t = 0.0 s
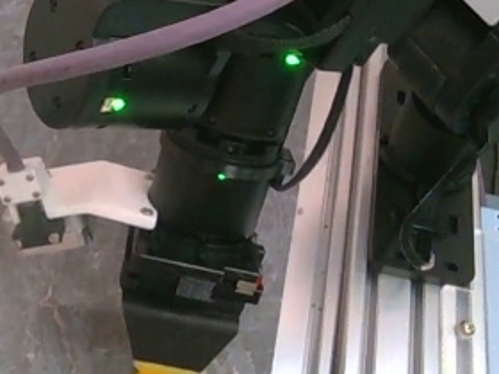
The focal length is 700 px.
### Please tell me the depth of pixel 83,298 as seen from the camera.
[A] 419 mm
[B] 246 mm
A

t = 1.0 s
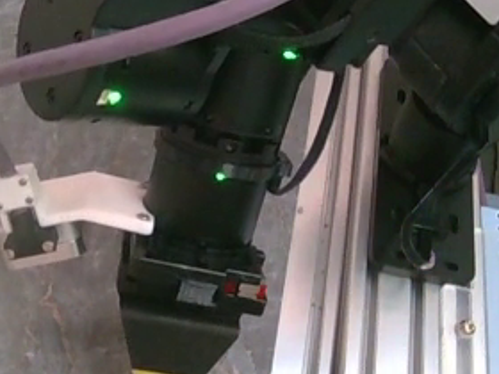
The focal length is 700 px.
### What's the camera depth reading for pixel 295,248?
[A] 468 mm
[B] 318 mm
A

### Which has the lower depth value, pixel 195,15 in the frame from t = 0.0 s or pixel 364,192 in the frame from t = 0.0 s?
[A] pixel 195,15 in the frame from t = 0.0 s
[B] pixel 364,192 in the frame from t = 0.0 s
A

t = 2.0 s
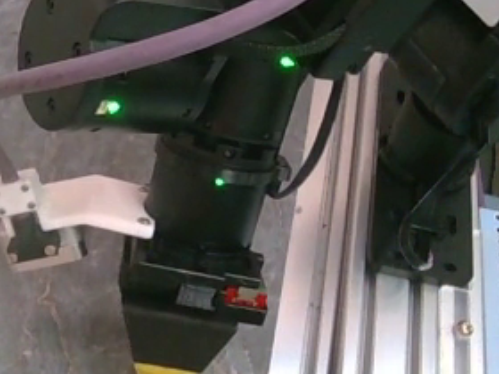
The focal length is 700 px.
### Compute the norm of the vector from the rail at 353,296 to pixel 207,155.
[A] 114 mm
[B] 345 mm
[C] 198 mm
C

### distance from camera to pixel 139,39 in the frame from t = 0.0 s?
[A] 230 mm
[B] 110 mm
A

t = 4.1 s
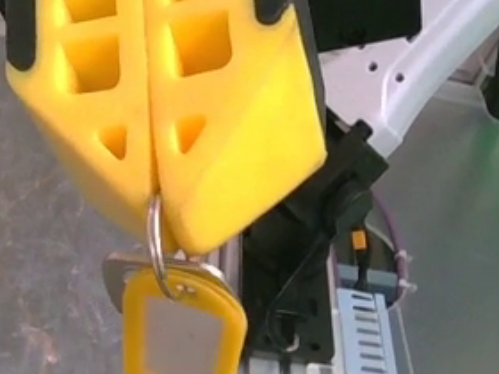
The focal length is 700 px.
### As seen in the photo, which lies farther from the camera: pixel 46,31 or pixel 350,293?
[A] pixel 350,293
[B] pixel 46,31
A

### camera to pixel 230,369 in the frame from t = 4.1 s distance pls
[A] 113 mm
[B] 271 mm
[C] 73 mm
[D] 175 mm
A

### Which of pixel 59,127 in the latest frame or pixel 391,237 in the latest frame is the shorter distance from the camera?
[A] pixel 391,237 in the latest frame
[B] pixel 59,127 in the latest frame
B

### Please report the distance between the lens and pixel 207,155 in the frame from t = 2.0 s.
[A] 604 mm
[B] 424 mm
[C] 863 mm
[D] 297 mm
D

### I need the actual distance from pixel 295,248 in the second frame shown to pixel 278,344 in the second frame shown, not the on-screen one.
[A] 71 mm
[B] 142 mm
A

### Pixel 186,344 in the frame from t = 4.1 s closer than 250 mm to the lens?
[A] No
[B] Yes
B

